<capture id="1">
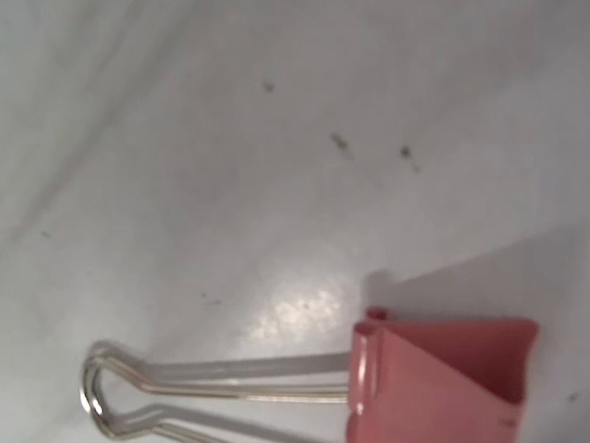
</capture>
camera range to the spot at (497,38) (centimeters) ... 6
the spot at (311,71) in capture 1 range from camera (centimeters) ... 7
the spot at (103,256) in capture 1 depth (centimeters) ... 9
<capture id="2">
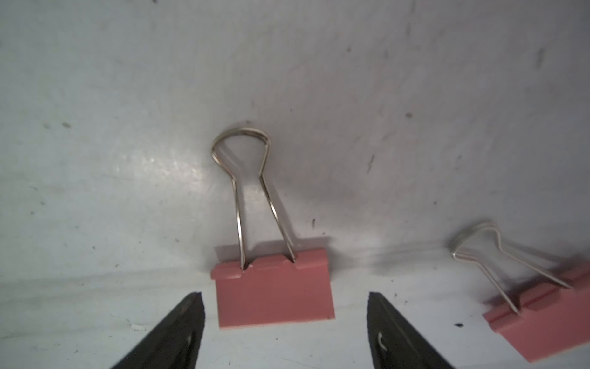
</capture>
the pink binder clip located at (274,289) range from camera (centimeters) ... 9
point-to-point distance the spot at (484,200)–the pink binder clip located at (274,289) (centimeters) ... 9
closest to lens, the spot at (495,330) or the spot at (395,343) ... spot at (395,343)
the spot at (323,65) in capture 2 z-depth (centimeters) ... 6
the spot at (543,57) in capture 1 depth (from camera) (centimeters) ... 6
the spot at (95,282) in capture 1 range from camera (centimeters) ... 9
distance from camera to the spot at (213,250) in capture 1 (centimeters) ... 8
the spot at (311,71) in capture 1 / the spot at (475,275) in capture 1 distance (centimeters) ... 4
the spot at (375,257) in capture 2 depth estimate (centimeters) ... 10
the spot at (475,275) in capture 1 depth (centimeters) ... 8
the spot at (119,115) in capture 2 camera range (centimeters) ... 6
